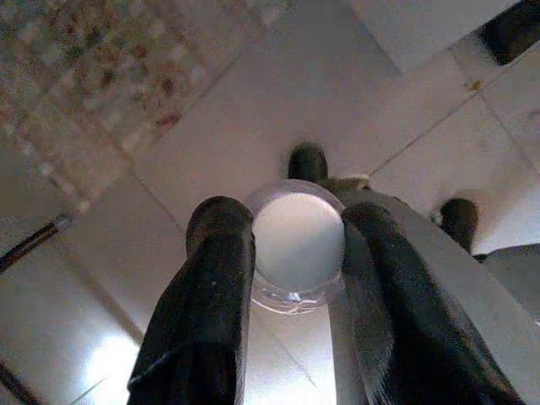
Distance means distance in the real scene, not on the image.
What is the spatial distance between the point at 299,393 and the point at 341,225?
710mm

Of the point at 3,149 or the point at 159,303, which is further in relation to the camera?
the point at 3,149

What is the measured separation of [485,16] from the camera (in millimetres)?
339

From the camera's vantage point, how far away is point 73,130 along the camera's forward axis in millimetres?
627

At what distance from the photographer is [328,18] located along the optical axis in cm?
57.0

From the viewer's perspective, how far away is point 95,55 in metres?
0.600

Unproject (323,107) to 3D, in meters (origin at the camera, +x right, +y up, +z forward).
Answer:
(0.090, 0.162, 0.595)

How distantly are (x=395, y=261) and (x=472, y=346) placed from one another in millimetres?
19

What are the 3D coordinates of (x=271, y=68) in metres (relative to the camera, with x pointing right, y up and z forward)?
(-0.001, 0.228, 0.591)

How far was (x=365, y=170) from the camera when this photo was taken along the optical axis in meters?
0.609

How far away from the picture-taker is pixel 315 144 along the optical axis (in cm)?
60.7

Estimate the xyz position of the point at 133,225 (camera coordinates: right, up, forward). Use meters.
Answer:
(-0.265, -0.049, 0.653)

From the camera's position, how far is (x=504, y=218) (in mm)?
605

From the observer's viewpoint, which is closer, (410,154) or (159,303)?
(159,303)

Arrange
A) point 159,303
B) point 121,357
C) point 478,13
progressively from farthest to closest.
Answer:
point 121,357 > point 478,13 > point 159,303

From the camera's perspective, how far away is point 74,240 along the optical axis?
65.7 centimetres

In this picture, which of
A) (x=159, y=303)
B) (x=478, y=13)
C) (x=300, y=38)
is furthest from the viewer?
(x=300, y=38)

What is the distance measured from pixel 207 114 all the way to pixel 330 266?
22.03 inches

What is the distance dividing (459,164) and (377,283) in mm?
617

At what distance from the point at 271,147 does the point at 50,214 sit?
0.444 metres

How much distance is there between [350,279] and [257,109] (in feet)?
1.792

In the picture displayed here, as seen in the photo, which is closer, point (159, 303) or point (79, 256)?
point (159, 303)

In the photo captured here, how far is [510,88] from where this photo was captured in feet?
1.863
